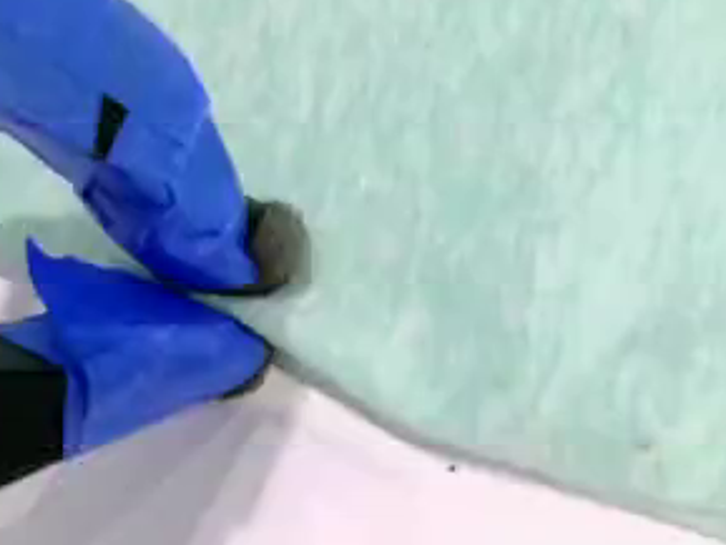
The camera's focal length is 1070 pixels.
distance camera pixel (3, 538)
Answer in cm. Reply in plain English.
Pixel (3, 538) sits about 15.0 cm away.
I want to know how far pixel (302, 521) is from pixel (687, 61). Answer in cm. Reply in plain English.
It comes to 7.7 cm.
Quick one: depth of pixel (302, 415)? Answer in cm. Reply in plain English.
Maybe 14.1 cm.
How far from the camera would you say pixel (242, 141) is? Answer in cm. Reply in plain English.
About 14.5 cm from the camera.
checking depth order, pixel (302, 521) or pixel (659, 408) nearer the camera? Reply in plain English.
Should be pixel (659, 408).
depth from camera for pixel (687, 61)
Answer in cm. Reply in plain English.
It's 12.7 cm away.
